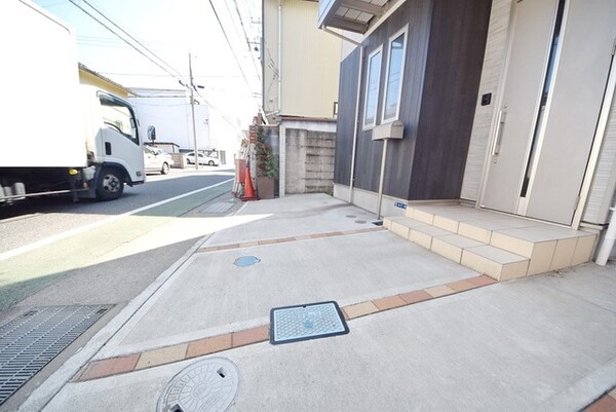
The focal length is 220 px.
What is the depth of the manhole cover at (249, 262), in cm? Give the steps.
Opposite edges: (233, 263), (260, 259)
True size: about 30.6 cm
Size in the image = sqrt((260 - 233)^2 + (263 - 259)^2) = 27 px
Depth = focal length * true size / size in the image = 220 * 30.6 / 27 = 249.3 cm
